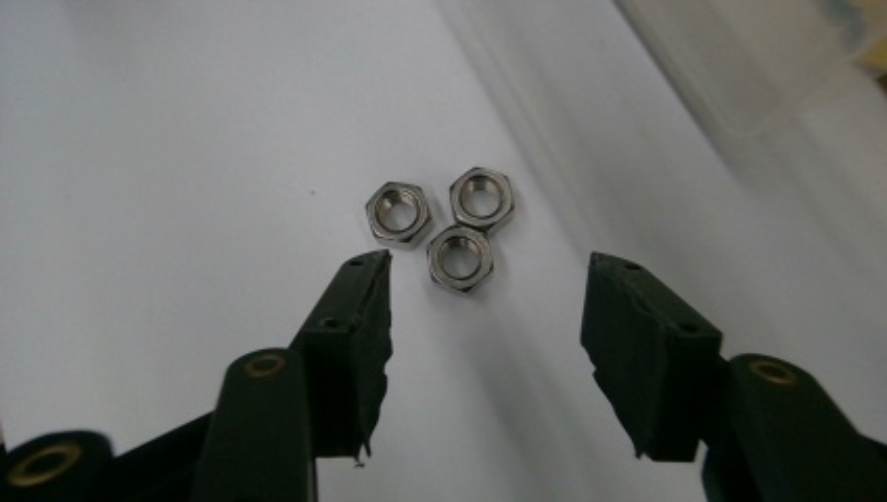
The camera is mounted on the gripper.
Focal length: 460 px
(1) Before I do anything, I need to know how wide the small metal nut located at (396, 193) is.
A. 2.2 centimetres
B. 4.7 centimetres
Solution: A.
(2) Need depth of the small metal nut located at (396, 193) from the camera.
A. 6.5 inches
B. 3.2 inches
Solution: A.
